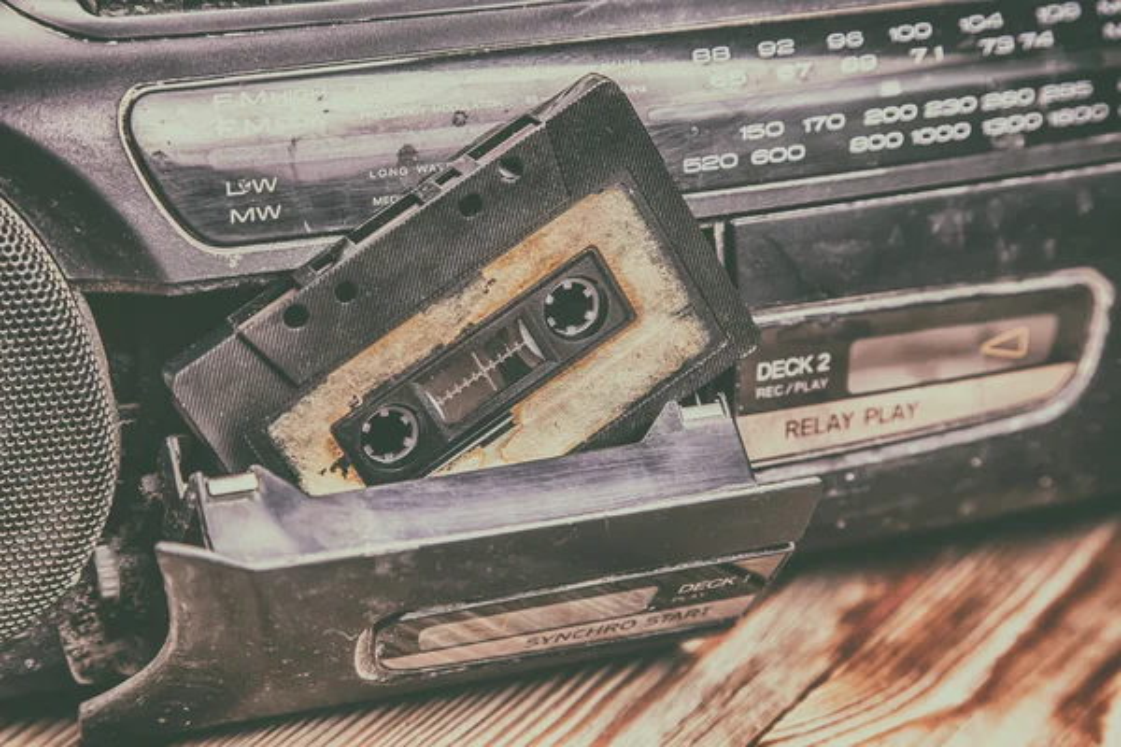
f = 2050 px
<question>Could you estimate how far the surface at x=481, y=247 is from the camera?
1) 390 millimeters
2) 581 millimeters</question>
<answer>1)</answer>
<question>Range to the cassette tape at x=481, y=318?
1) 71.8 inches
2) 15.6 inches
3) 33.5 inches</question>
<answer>2)</answer>
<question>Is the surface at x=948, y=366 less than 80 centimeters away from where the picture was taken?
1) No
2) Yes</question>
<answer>2)</answer>
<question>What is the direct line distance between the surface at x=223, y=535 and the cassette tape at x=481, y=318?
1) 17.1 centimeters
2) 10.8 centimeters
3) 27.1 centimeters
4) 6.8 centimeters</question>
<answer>4)</answer>
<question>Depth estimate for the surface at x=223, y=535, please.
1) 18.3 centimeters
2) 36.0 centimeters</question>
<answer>2)</answer>
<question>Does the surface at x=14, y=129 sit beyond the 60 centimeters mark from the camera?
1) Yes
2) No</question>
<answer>2)</answer>
